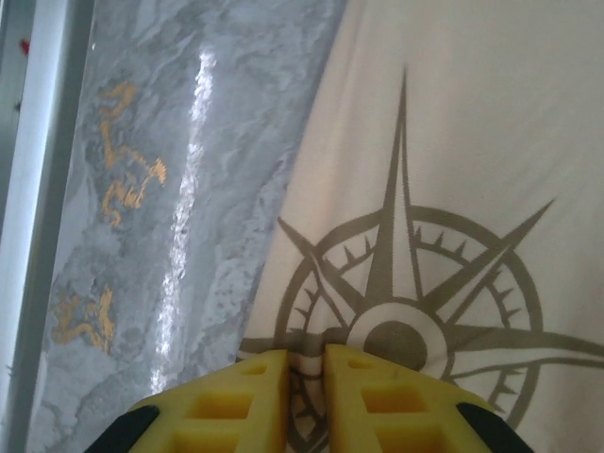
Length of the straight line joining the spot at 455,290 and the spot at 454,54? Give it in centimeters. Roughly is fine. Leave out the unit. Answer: 6
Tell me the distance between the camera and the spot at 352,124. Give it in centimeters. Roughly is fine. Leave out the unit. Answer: 9
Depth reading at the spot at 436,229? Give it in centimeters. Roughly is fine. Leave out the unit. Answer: 9
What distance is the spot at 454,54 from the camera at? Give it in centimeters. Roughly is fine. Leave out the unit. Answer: 9
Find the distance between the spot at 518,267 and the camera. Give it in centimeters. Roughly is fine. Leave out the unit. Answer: 9
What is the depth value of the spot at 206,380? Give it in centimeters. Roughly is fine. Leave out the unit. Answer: 7
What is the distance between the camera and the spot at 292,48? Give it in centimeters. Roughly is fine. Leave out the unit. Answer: 9
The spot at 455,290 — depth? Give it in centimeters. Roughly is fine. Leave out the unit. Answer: 9
